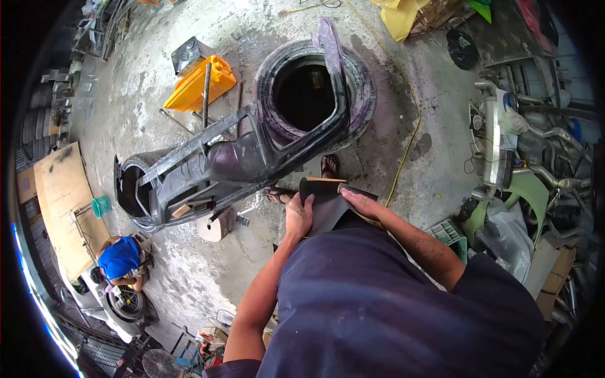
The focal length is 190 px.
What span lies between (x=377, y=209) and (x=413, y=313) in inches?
13.02

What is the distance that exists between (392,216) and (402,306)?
29.7cm

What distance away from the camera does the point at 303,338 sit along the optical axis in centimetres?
19.5

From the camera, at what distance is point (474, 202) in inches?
52.75

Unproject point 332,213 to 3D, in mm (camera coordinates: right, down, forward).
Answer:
(59, 69, 534)

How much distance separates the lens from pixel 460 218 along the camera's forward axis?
54.50 inches

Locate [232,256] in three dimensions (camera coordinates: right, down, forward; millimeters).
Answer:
(-735, 638, 1612)

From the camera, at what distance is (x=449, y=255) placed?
0.320 meters

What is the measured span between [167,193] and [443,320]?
3.282 feet

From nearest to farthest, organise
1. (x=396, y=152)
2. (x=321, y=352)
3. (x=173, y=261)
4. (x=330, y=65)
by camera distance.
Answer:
(x=321, y=352) → (x=330, y=65) → (x=396, y=152) → (x=173, y=261)

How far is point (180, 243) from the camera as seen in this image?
162.7 cm

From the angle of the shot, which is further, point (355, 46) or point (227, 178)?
point (355, 46)

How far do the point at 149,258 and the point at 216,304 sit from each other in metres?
1.084

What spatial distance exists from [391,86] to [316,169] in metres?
0.838

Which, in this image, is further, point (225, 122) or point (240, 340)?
point (225, 122)

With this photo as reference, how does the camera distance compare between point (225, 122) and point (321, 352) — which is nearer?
point (321, 352)

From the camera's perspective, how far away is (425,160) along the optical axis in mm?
1330

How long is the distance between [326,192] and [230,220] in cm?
125.1

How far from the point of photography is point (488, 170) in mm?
1098

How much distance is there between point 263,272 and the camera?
0.387m

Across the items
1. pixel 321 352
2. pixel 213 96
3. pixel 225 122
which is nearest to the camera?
pixel 321 352

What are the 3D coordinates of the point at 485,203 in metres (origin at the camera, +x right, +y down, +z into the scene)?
(1.655, 0.147, 1.286)

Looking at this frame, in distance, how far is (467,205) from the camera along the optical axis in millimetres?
1383
